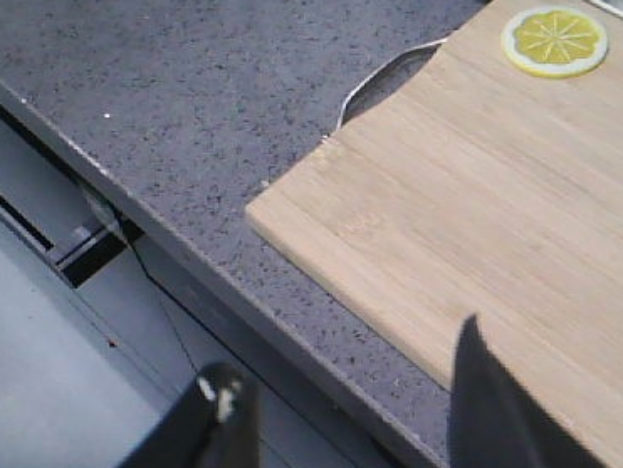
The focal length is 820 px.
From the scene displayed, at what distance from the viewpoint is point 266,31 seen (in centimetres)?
51.7

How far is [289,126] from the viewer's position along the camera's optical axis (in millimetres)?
470

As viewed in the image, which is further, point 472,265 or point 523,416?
point 472,265

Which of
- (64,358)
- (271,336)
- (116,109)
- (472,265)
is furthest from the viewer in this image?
(64,358)

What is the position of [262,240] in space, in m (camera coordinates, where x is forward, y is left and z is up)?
(0.426, 0.025, -0.003)

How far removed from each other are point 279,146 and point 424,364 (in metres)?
0.157

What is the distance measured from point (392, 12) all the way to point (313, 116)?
0.098 m

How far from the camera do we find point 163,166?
46.2 cm

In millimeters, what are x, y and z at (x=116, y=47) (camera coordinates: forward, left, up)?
(522, 123, 118)

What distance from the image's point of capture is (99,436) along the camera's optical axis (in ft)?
4.087

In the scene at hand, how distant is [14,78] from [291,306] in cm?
24.6

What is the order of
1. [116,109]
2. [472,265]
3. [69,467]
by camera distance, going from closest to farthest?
[472,265] < [116,109] < [69,467]

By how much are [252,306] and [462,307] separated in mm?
103

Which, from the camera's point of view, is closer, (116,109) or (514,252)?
(514,252)

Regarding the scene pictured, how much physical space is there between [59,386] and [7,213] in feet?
2.020

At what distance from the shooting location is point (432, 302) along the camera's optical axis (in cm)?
37.8

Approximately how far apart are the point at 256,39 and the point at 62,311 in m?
0.967

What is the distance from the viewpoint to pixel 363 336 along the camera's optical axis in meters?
0.388

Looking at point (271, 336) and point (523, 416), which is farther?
point (271, 336)

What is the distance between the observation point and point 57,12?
1.796 feet

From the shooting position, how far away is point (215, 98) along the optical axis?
488mm

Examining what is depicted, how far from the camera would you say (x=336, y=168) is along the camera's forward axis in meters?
0.428

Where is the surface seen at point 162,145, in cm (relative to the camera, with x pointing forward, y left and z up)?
(47.1, 8.5, 5.1)
